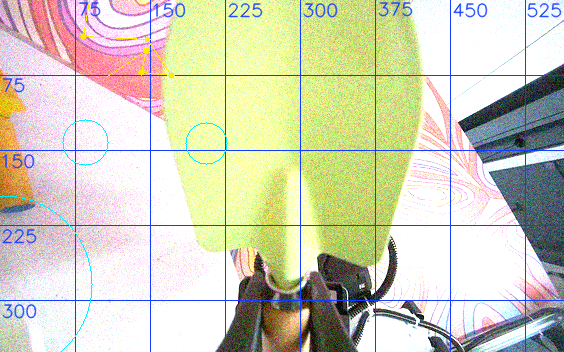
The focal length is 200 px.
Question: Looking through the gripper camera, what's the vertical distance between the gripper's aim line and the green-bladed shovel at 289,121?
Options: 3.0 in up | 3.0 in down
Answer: 3.0 in up

